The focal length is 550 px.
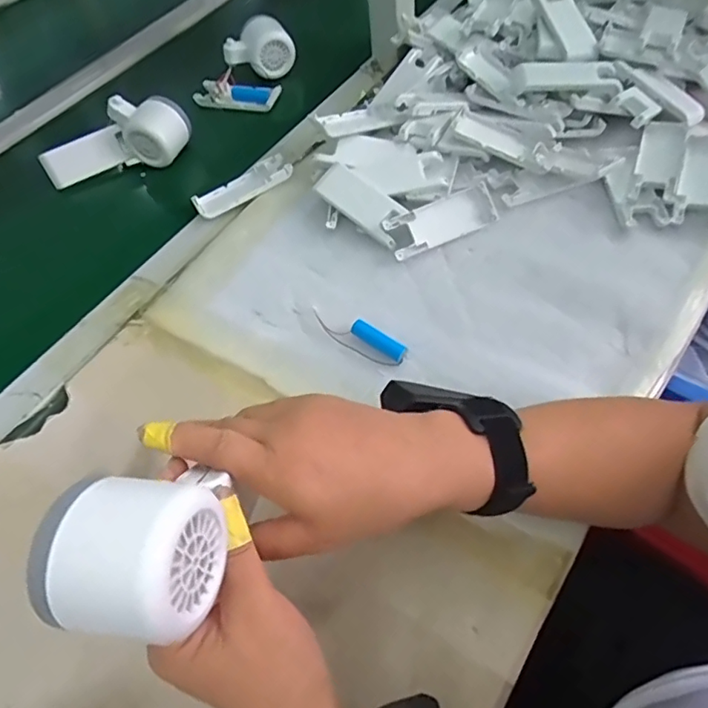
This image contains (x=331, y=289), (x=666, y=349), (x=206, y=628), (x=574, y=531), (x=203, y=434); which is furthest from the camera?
(x=331, y=289)

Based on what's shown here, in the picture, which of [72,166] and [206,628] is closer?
[206,628]

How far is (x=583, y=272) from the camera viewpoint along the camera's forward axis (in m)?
0.496

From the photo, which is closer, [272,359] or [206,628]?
[206,628]

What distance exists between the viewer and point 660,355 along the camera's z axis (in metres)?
0.434

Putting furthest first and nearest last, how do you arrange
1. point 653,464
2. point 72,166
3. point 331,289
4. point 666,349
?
point 72,166 → point 331,289 → point 666,349 → point 653,464

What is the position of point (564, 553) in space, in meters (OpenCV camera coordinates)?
(0.139, 0.131, 0.362)

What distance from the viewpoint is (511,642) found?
0.342 meters

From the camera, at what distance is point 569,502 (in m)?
0.332

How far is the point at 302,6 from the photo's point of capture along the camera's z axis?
3.661 feet

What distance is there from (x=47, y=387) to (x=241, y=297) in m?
0.179

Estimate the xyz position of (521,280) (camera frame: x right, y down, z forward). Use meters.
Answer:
(0.151, -0.066, 0.496)

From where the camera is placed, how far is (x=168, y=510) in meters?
0.206

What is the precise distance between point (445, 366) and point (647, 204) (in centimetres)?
25.2

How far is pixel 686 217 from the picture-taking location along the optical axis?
19.62 inches

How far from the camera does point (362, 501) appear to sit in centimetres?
26.9

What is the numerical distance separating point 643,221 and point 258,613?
0.467 meters

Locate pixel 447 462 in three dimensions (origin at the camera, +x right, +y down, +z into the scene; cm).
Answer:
(4.9, 5.7, 28.9)

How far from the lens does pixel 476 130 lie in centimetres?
54.9

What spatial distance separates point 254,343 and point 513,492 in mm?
262

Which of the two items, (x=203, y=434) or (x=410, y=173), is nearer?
(x=203, y=434)

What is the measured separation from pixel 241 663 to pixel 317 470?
9.0cm

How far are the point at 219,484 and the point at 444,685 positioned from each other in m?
0.195
